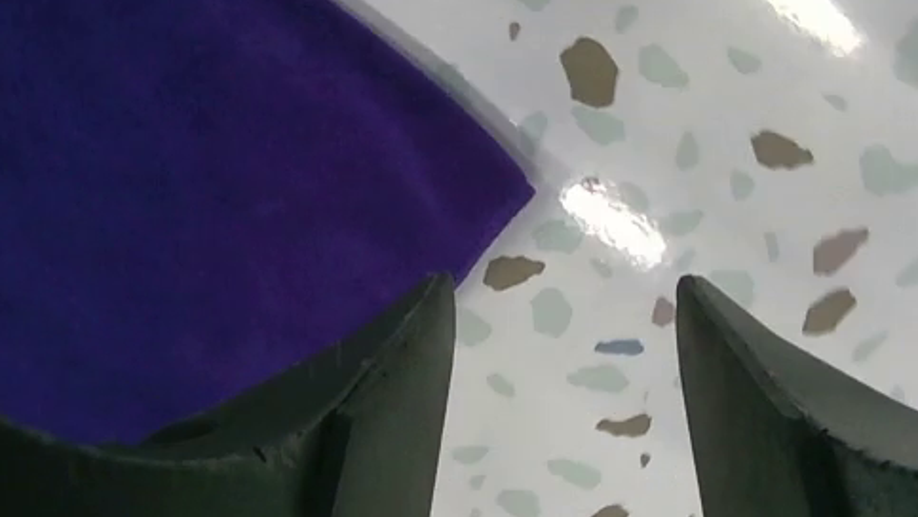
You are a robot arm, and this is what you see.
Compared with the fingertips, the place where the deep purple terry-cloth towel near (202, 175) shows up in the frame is higher.
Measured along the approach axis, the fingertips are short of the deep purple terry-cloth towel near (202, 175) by 6.9 cm.
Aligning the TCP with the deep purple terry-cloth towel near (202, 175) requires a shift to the left.
